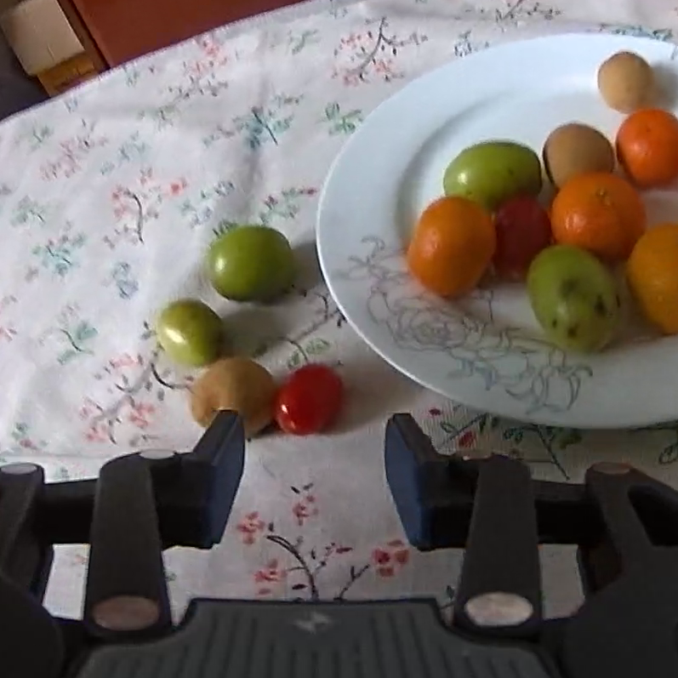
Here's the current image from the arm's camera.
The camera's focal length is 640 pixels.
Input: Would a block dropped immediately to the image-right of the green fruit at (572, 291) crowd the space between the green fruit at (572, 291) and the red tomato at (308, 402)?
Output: No.
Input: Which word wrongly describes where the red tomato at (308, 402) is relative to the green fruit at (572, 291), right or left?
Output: Right.
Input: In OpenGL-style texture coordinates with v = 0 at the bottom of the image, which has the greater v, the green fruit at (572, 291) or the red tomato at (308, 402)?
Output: The green fruit.
